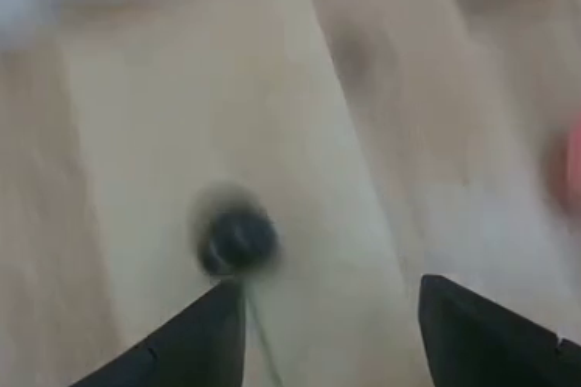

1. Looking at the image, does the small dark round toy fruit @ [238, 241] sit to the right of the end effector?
no
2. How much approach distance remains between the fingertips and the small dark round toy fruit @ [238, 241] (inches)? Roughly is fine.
approximately 1 inch
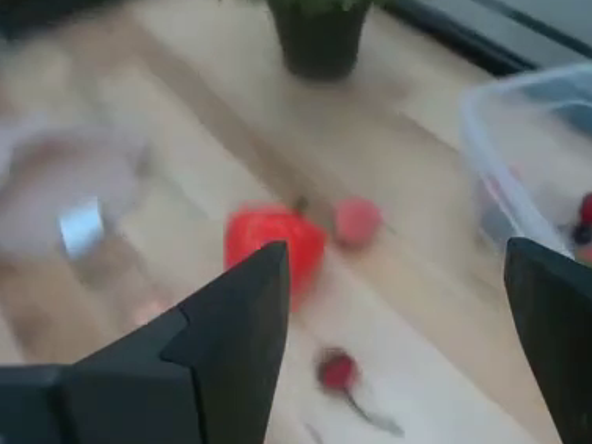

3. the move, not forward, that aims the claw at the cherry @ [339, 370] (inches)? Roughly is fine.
left: 1 inch and down: 5 inches
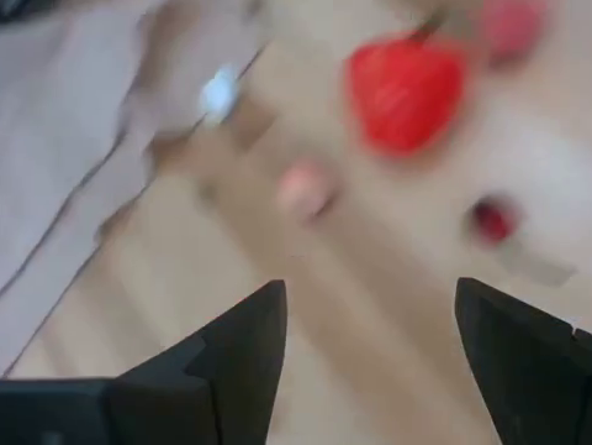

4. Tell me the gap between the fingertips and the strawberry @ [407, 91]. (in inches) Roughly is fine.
approximately 4 inches
